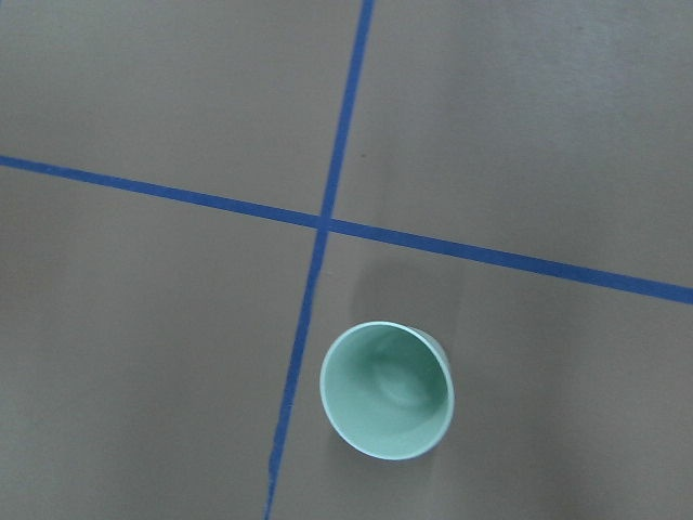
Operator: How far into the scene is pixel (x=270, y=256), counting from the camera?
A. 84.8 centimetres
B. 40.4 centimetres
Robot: B
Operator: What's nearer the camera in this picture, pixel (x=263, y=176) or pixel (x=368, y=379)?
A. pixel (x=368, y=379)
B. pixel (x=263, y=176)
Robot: A
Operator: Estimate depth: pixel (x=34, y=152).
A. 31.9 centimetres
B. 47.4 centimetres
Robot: B
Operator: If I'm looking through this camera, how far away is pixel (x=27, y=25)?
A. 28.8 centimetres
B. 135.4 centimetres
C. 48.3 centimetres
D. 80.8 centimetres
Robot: C
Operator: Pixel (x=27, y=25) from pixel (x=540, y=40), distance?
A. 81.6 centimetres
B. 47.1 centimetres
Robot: B
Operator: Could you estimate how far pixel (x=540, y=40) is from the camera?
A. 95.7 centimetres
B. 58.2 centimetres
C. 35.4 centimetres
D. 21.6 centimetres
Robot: C
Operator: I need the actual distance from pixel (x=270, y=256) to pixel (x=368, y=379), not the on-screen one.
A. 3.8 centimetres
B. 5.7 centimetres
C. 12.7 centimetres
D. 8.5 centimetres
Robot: C
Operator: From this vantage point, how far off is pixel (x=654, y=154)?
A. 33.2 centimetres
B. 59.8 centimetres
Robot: A
